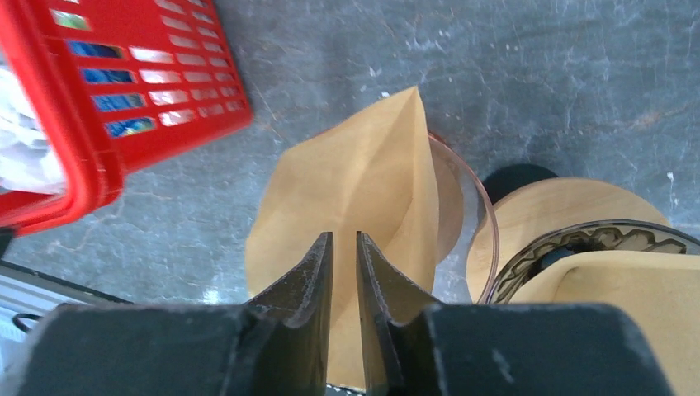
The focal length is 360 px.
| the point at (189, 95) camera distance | 27.9 centimetres |
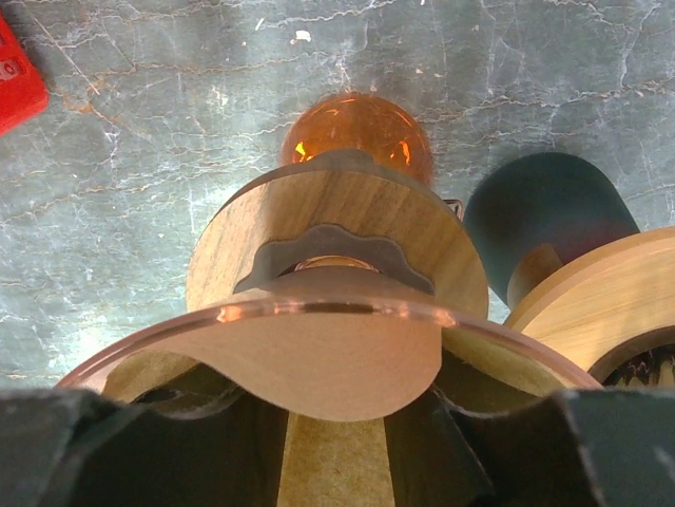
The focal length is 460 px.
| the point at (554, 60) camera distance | 23.7 centimetres |
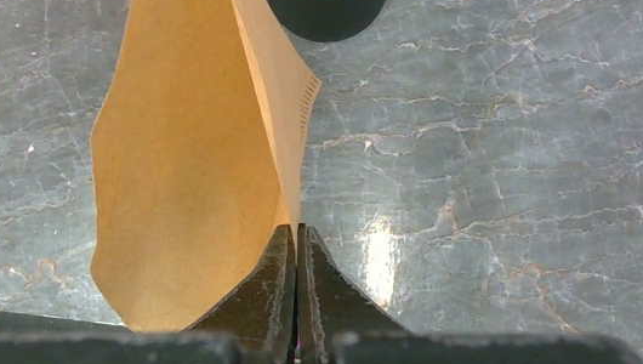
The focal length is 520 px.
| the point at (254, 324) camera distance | 8.1 centimetres |
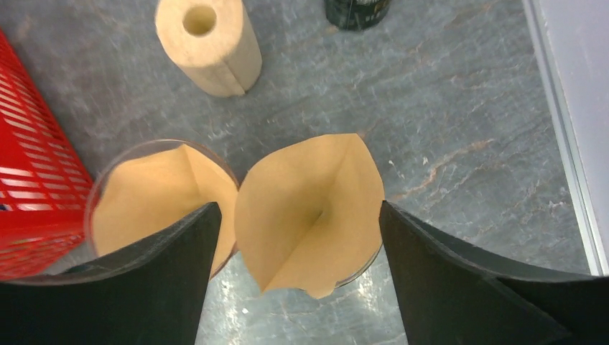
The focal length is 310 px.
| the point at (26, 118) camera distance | 39.2 centimetres |
